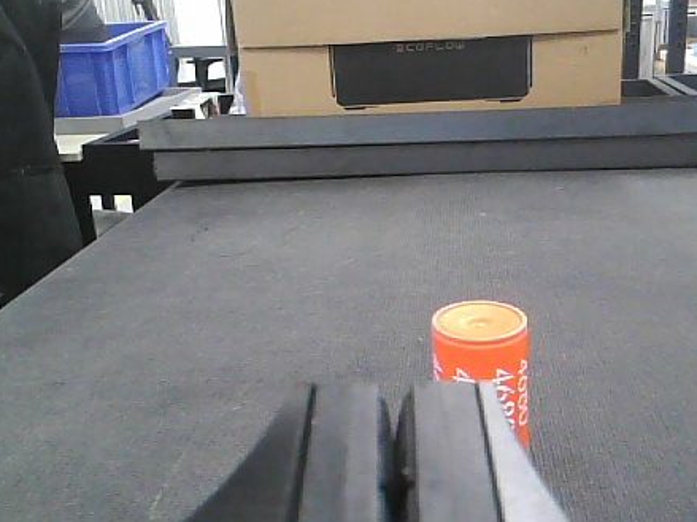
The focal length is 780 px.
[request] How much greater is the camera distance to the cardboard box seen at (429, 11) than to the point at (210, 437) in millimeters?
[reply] Roughly 482 mm
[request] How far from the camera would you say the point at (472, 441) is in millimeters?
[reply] Roughly 94 mm
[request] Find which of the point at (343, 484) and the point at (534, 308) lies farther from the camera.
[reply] The point at (534, 308)
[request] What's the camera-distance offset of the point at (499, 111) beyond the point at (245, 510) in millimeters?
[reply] Roughly 787 mm
